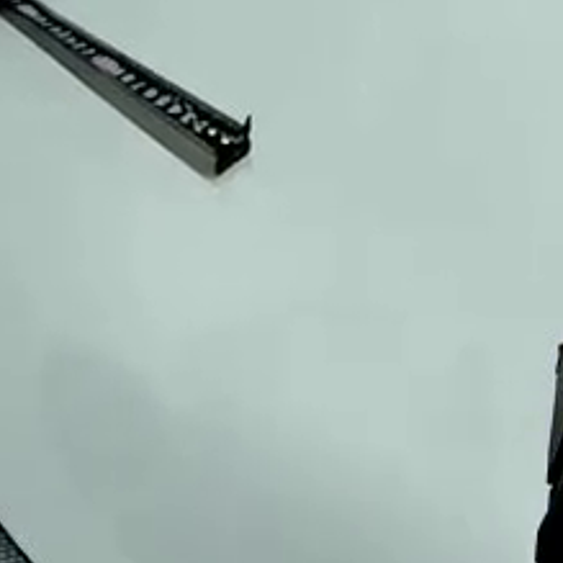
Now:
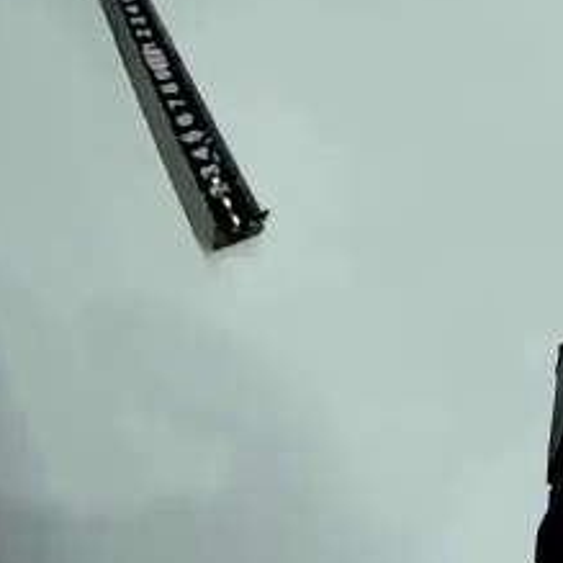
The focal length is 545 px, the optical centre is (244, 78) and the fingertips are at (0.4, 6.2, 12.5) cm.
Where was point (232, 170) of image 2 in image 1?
[206, 110]
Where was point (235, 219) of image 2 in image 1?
[224, 141]
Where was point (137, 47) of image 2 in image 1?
[86, 62]
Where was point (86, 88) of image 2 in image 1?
[48, 108]
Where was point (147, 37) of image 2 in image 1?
[92, 53]
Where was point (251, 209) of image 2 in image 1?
[235, 127]
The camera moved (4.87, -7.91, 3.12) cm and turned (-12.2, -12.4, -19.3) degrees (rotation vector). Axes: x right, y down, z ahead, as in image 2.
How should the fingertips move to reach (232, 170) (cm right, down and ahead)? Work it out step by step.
In image 1: (206, 110)
Lens distortion: small
Without the rotation = (206, 110) rotated by (12.2, 12.4, 19.3) degrees = (334, 0)
Shift in y = 0 - 170 = -170 px
Pixels from centre = 0 - 78 = -78 px
Depth = (focal length * move down - pixels from centre * move ahead) / shift = (545 * (-7.91) - (-78) * 3.12) / (-170) = (-4310.95 - (-243.36)) / (-170) = -4067.59 / (-170) = 23.9 cm
Right of the camera = (x - centre x) * depth / focal length = (232 - 244) * 23.9 / 545 = -0.5 cm
Down from the camera = (y - centre y) * depth / focal length = (170 - 78) * 23.9 / 545 = 4.0 cm
Offset = (right, down, depth) - fingertips = (-0.5, 4.0, 23.9) - (0.4, 6.2, 12.5) = (-0.9, -2.2, 11.4) cm
Between the fingers? no
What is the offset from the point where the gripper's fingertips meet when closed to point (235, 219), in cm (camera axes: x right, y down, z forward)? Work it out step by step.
In image 1: (224, 141)
Lens distortion: small
Without the rotation = (224, 141) rotated by (12.2, 12.4, 19.3) degrees = (341, 36)
Shift in y = 36 - 219 = -183 px
Pixels from centre = 36 - 78 = -42 px
Depth = (focal length * move down - pixels from centre * move ahead) / shift = (545 * (-7.91) - (-42) * 3.12) / (-183) = (-4310.95 - (-131.04)) / (-183) = -4179.91 / (-183) = 22.8 cm
Right of the camera = (x - centre x) * depth / focal length = (235 - 244) * 22.8 / 545 = -0.4 cm
Down from the camera = (y - centre y) * depth / focal length = (219 - 78) * 22.8 / 545 = 5.9 cm
Offset = (right, down, depth) - fingertips = (-0.4, 5.9, 22.8) - (0.4, 6.2, 12.5) = (-0.8, -0.3, 10.3) cm
Between the fingers? no
